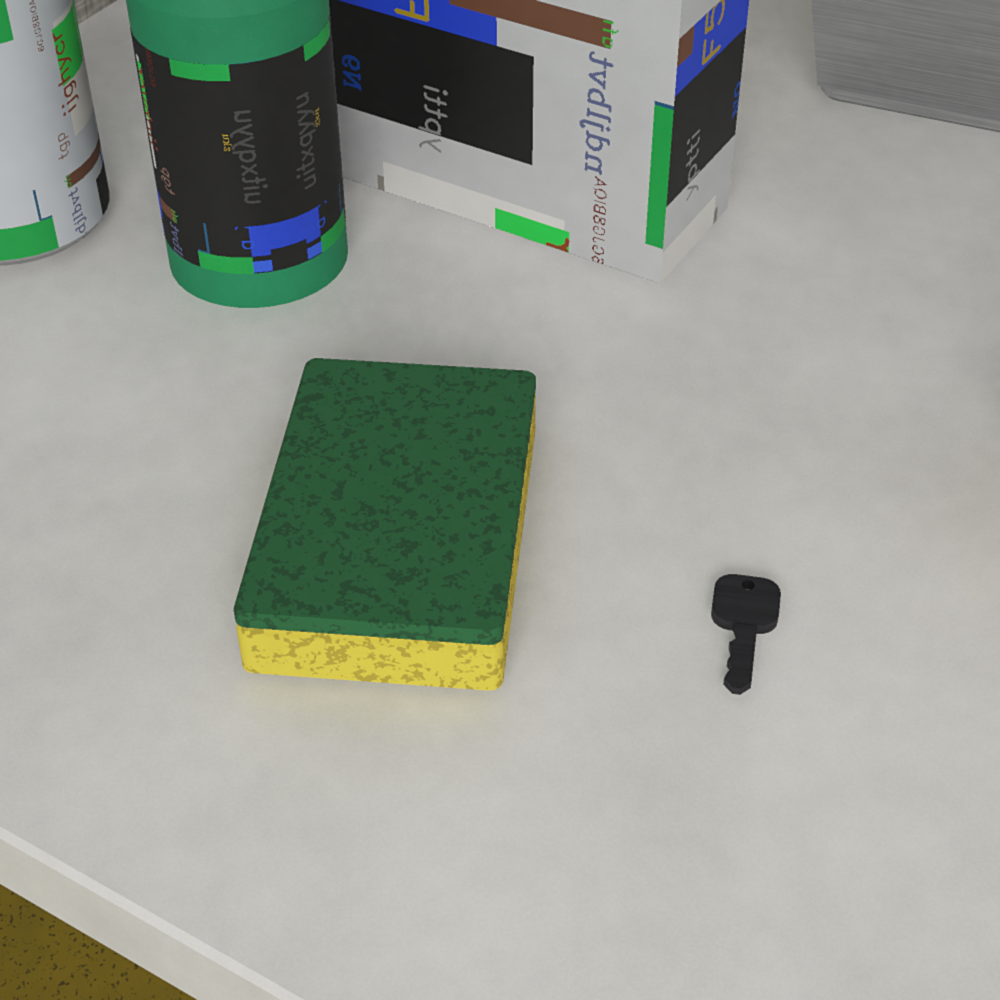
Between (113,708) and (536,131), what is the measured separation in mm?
261

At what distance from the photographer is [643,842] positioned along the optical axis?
438 mm

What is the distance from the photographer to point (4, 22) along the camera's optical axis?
56.4 centimetres

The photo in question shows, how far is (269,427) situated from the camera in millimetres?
559

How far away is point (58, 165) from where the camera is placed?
60.8 centimetres

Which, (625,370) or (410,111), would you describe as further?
(410,111)

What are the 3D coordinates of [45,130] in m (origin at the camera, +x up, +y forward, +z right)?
(0.130, 0.596, -0.160)

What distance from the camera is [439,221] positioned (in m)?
0.65

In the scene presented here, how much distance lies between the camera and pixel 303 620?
1.513ft

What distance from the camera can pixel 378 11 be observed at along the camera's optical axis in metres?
0.61

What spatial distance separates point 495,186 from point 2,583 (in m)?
0.24

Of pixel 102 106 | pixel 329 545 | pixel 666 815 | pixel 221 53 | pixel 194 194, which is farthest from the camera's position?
pixel 102 106

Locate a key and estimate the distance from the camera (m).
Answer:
(744,621), 0.489 m

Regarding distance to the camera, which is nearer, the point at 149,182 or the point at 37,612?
the point at 37,612

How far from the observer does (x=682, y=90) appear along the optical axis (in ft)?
1.86

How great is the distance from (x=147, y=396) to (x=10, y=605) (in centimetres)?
10.0

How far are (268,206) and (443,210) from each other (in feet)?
0.30

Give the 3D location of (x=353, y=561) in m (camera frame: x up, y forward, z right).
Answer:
(-0.017, 0.477, -0.041)
